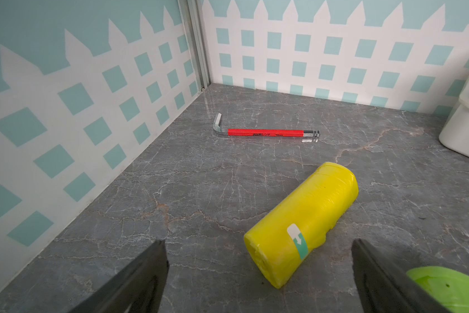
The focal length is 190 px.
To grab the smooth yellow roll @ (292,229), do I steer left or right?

right

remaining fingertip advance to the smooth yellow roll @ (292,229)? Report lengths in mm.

52 millimetres

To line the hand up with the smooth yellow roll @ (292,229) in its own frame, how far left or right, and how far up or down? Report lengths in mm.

right 31 millimetres / down 45 millimetres

